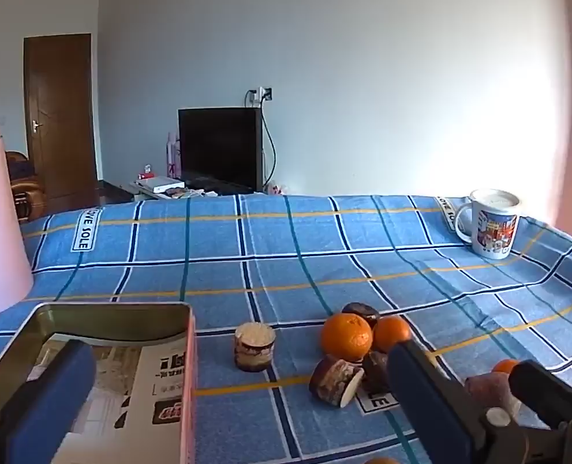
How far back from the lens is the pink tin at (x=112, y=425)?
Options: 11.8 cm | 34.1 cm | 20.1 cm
20.1 cm

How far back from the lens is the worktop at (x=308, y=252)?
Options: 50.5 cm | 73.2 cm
50.5 cm

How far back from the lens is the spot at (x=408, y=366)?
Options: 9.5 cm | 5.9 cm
9.5 cm

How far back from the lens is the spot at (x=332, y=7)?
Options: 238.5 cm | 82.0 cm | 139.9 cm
139.9 cm

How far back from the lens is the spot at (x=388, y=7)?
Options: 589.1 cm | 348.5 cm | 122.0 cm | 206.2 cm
122.0 cm

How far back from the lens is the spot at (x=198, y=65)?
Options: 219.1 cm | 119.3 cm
219.1 cm

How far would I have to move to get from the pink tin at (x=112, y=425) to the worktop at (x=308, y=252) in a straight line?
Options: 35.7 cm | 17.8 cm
35.7 cm

